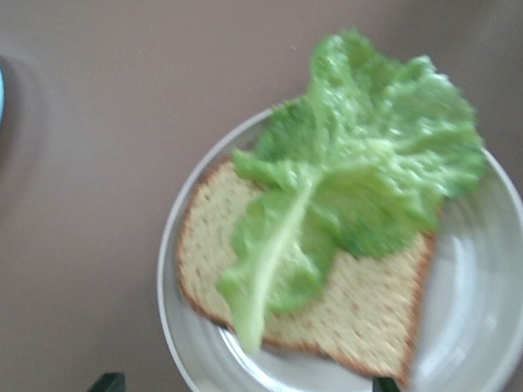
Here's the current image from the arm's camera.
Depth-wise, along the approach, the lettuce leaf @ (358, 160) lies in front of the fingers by 2 in.
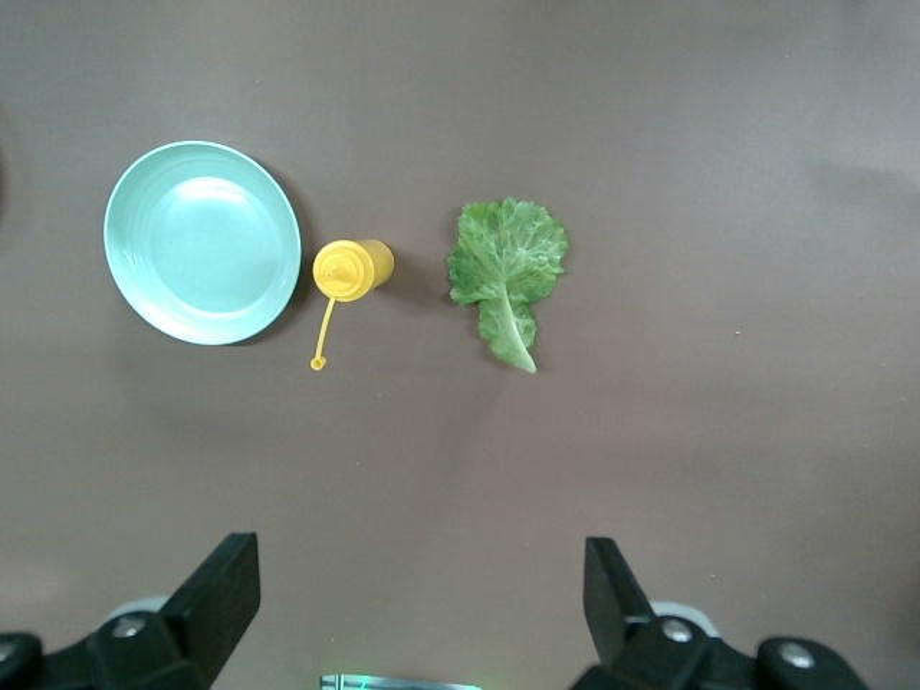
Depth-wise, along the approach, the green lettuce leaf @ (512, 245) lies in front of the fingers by 16 in.
